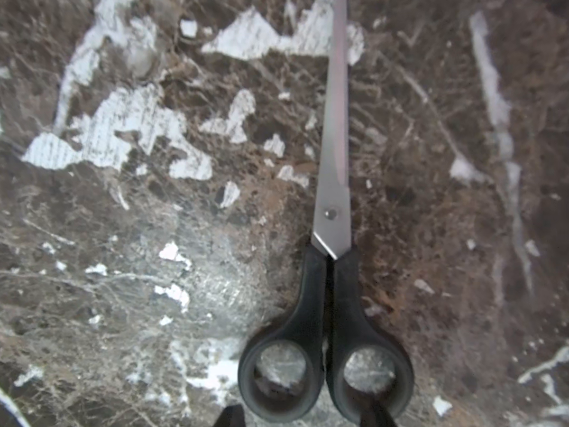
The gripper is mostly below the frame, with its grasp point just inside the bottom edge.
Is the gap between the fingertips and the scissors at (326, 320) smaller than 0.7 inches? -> no
